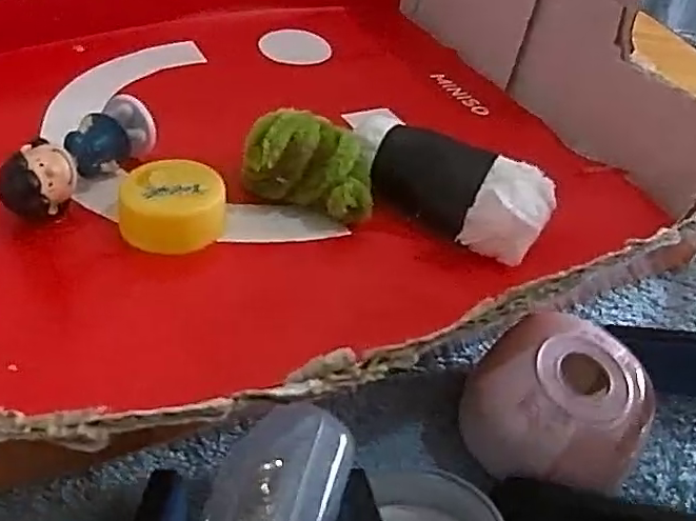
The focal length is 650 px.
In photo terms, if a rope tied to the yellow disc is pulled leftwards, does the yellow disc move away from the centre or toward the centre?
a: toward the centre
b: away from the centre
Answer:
b
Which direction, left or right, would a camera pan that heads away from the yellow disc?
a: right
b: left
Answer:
a
